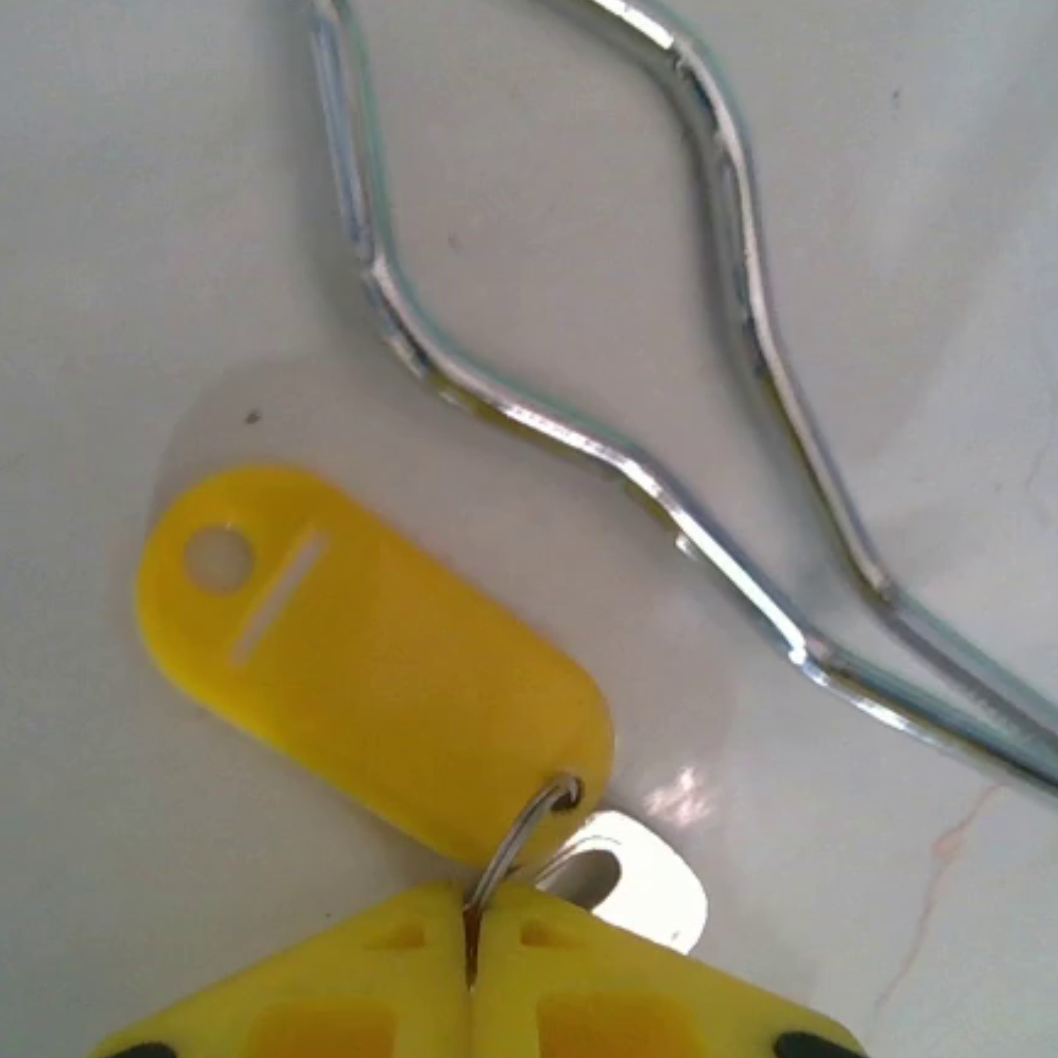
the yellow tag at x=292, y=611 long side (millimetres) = 49
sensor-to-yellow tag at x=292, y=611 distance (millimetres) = 83
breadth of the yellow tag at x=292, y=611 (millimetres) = 21
